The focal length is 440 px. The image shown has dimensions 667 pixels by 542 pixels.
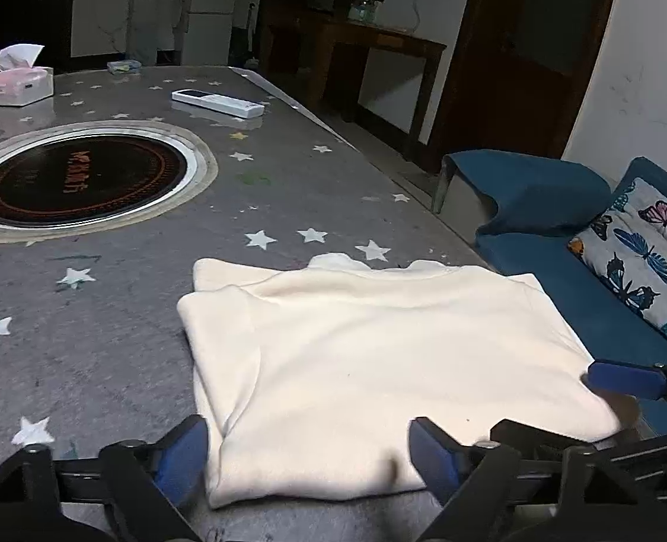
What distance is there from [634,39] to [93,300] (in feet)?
6.503

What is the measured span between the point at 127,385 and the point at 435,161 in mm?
2522

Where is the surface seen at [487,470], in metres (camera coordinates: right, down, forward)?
(0.034, 0.042, 0.083)

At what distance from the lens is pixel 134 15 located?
11.901 feet

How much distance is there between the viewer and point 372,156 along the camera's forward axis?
261.4 centimetres

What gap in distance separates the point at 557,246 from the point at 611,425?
1140 mm

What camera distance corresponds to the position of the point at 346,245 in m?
0.365

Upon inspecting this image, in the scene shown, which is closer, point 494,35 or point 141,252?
point 141,252

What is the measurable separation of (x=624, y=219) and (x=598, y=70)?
734 millimetres

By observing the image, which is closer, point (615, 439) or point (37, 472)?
point (37, 472)

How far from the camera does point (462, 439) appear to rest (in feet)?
0.644

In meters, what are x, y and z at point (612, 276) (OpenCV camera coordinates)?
(0.834, -0.006, 1.129)

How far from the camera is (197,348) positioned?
0.694 feet

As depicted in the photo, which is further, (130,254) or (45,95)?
(45,95)

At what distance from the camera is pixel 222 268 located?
0.270 meters

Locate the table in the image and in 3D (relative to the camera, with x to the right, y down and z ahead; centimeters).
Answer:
[117,326], at (-12.9, 3.1, 23.9)

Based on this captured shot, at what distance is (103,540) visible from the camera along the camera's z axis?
51mm

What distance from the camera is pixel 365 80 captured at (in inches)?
117.22
